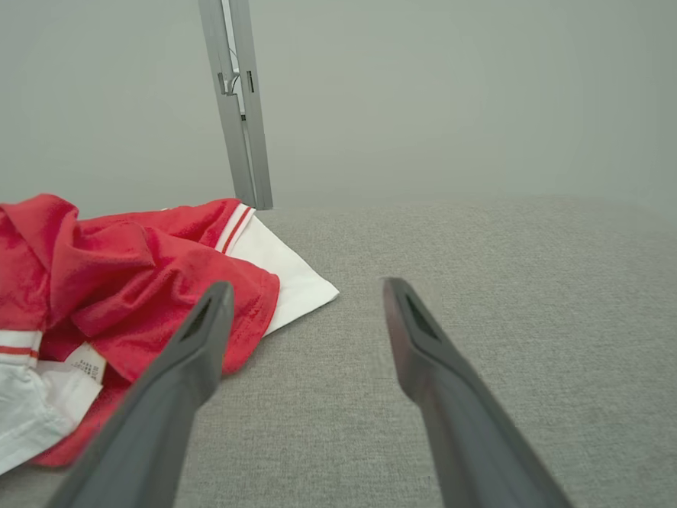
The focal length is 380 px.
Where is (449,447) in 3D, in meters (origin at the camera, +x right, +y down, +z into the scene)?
(0.020, 0.034, 0.068)

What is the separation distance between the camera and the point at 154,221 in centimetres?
32.0

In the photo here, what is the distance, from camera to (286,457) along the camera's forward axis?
191mm

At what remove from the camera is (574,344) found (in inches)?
10.18

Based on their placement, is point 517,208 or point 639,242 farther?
point 517,208

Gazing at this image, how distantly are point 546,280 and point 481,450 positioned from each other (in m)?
0.291

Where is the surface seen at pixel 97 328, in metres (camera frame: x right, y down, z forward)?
(-0.136, 0.042, 0.197)

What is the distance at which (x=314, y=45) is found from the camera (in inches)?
25.08

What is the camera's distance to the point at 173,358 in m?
0.077

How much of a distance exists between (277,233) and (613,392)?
29.6 centimetres

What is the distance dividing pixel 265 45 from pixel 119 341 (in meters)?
0.590

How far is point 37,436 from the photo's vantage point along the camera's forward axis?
0.558 feet

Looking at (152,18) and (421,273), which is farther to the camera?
(152,18)

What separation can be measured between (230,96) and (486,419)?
0.711m

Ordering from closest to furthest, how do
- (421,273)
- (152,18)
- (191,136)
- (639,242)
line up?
(421,273) < (639,242) < (152,18) < (191,136)

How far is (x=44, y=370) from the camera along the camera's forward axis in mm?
191

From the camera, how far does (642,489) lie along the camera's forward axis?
0.184 m

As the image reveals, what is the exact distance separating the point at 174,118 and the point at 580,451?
0.734 meters

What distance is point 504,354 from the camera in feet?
0.823

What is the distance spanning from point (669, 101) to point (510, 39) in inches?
12.67

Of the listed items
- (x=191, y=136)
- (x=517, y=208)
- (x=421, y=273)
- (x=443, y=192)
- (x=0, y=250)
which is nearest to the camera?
(x=0, y=250)

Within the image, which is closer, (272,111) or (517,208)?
(517,208)

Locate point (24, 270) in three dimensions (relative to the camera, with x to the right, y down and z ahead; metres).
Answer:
(-0.166, 0.009, 0.179)
